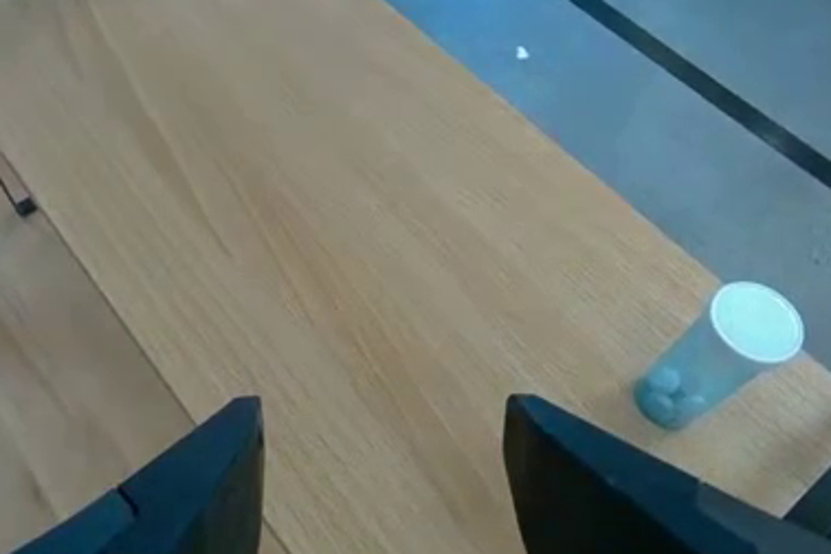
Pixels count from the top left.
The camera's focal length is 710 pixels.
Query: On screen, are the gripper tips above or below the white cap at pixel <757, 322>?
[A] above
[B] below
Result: [B]
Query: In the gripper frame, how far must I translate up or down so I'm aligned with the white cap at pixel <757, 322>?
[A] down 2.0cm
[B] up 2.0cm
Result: [A]
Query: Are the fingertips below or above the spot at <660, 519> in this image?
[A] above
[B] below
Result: [A]
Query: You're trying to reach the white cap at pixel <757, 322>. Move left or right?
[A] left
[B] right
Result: [B]
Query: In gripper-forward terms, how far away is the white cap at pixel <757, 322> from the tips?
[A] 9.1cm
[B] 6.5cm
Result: [A]
